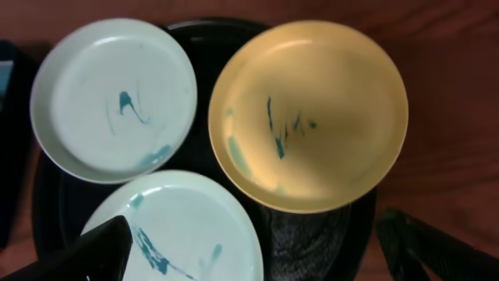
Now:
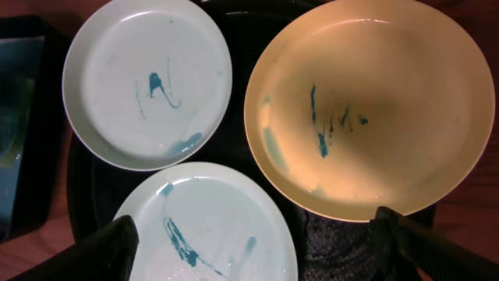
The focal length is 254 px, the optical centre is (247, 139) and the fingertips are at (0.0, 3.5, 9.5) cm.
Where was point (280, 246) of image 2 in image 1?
[247, 245]
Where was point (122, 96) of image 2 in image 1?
[92, 114]
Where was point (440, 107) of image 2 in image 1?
[372, 111]
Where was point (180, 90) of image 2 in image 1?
[149, 107]
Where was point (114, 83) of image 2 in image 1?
[84, 102]
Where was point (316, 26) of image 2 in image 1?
[267, 46]
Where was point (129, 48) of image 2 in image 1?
[100, 69]
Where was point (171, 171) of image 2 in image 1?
[141, 181]
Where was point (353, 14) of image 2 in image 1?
[298, 36]
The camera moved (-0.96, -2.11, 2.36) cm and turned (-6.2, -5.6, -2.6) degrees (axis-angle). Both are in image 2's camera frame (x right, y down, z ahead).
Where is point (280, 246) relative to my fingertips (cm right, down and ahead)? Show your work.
Match in image 1: (247, 245)
Lens distortion: small
Without the rotation = (247, 245) rotated by (6.2, 5.6, 2.6) degrees = (267, 215)
Shift in y = 215 - 246 = -31 px
Pixels from centre = 215 - 139 = 76 px
Depth = (focal length · move down - pixels from centre · move ahead) / shift = (254 · (-2.11) - 76 · 2.36) / (-31) = (-535.94 - 179.36) / (-31) = -715.3 / (-31) = 23.1 cm
Right of the camera = (x - centre x) · depth / focal length = (280 - 247) · 23.1 / 254 = 3.0 cm
Down from the camera = (y - centre y) · depth / focal length = (246 - 139) · 23.1 / 254 = 9.7 cm
Offset = (right, down, depth) - fingertips = (3.0, 9.7, 23.1) - (0.0, 3.5, 9.5) = (3.0, 6.2, 13.6) cm
Between the fingers? no
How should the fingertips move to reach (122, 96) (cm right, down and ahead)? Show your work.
Match in image 1: (92, 114)
Lens distortion: small
Without the rotation = (92, 114) rotated by (6.2, 5.6, 2.6) degrees = (124, 82)
Shift in y = 82 - 96 = -14 px
Pixels from centre = 82 - 139 = -57 px
Depth = (focal length · move down - pixels from centre · move ahead) / shift = (254 · (-2.11) - (-57) · 2.36) / (-14) = (-535.94 - (-134.52)) / (-14) = -401.42 / (-14) = 28.7 cm
Right of the camera = (x - centre x) · depth / focal length = (122 - 247) · 28.7 / 254 = -14.1 cm
Down from the camera = (y - centre y) · depth / focal length = (96 - 139) · 28.7 / 254 = -4.9 cm
Offset = (right, down, depth) - fingertips = (-14.1, -4.9, 28.7) - (0.0, 3.5, 9.5) = (-14.1, -8.4, 19.2) cm
Between the fingers? no
